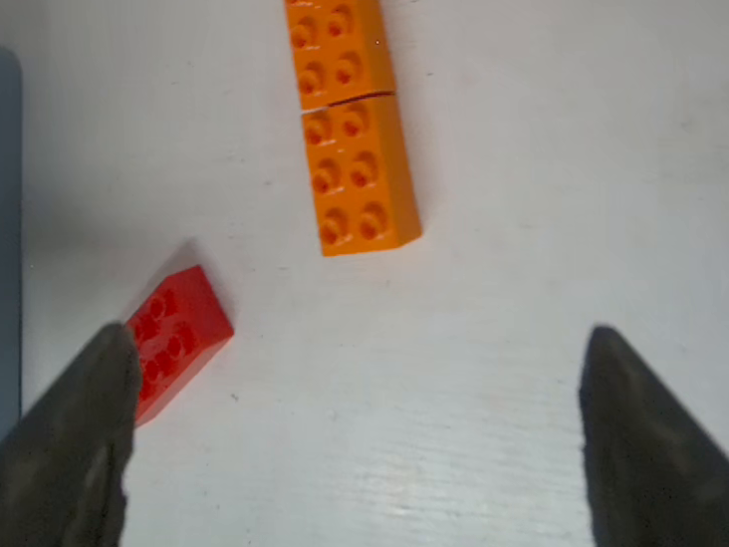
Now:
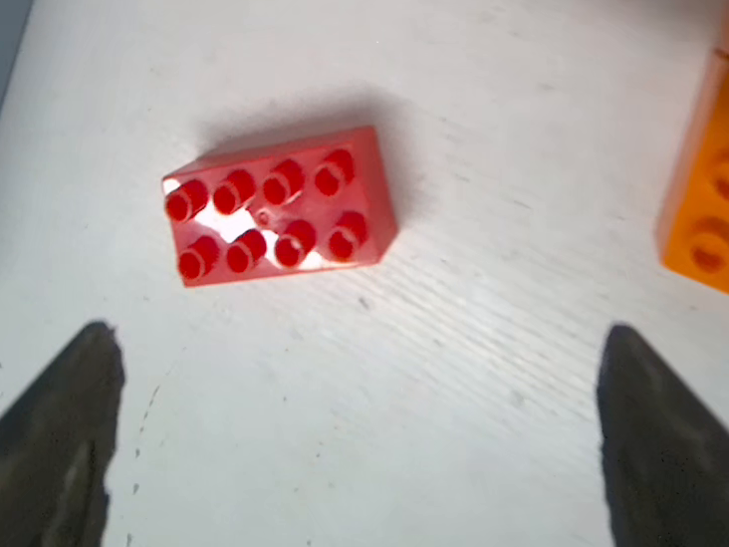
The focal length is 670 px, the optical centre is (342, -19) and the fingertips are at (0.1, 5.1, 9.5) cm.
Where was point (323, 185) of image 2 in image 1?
[167, 310]
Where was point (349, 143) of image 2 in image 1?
[169, 277]
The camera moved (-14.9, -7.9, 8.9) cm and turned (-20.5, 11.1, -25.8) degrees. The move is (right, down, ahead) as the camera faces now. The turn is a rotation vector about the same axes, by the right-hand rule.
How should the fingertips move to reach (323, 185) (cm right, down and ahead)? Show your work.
In image 1: (167, 310)
Lens distortion: small
With the camera's turn undone = (167, 310) rotated by (20.5, -11.1, 25.8) degrees = (-34, -65)
Shift in x = -34 - 323 = -357 px
Pixels from centre = -34 - 342 = -376 px
Depth = (focal length * move right - pixels from centre * move ahead) / shift = (670 * (-14.9) - (-376) * 8.9) / (-357) = (-9983 - (-3346.4)) / (-357) = -6636.6 / (-357) = 18.6 cm
Right of the camera ~ -0.5 cm
Down from the camera ~ 5.3 cm
From the fingertips = (right, down, depth) - fingertips = (-0.5, 5.3, 18.6) - (0.1, 5.1, 9.5) = (-0.6, 0.2, 9.1) cm
Would the fingertips close on that exact spot? no
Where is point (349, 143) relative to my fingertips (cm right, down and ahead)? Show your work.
In image 1: (169, 277)
Lens distortion: small
With the camera's turn undone = (169, 277) rotated by (20.5, -11.1, 25.8) degrees = (-22, -93)
Shift in x = -22 - 349 = -371 px
Pixels from centre = -22 - 342 = -364 px
Depth = (focal length * move right - pixels from centre * move ahead) / shift = (670 * (-14.9) - (-364) * 8.9) / (-371) = (-9983 - (-3239.6)) / (-371) = -6743.4 / (-371) = 18.2 cm
Right of the camera ~ 0.2 cm
Down from the camera ~ 4.1 cm
From the fingertips = (right, down, depth) - fingertips = (0.2, 4.1, 18.2) - (0.1, 5.1, 9.5) = (0.1, -1.0, 8.7) cm
Would the fingertips close on that exact spot? no
